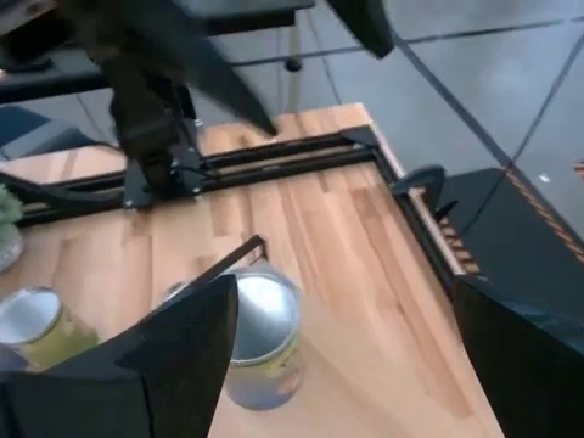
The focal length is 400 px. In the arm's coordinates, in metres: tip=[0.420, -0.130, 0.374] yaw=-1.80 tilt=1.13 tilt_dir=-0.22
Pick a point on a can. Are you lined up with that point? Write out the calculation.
Can: pixel (34, 326)
Where the gripper would land if lowered vertically: below the image
Offset right in the image ~ -0.308 m
Offset up in the image ~ 0.140 m
Image right, in the arm's axes = (cos(yaw), sin(yaw)) = (cos(-1.80), sin(-1.80)) = (-0.227, -0.974)
Image up, in the arm's axes = (-sin(yaw), cos(yaw)) = (0.974, -0.227)
Move = offset right * image right + offset up * image up = -0.308 * (-0.227, -0.974) + 0.140 * (0.974, -0.227) = (0.206, 0.268) m
Target = tip + move = (0.420, -0.130) + (0.206, 0.268) = (0.626, 0.138) m
Distance to move = sqrt(0.206**2 + 0.268**2) = 0.338 m
Lined up (within 0.02 m)? 0.338 >= 0.02, so no
